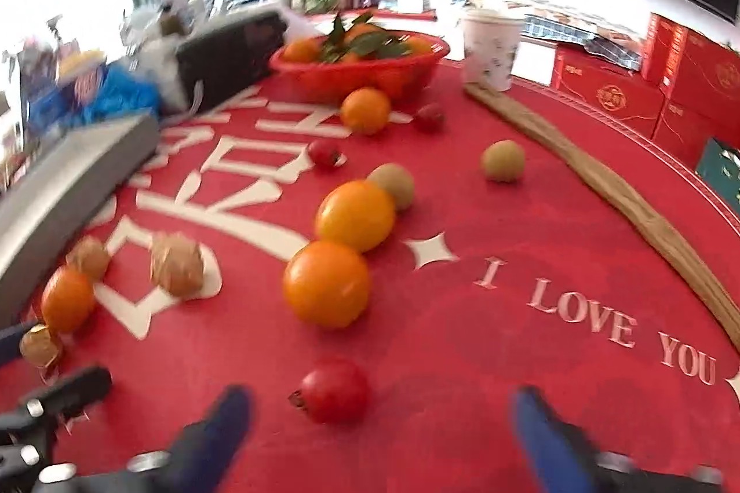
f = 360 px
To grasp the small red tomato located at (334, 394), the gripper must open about 24 millimetres.
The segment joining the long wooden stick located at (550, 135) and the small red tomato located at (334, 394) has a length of 247 millimetres.
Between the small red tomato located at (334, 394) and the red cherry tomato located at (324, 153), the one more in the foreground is the small red tomato.
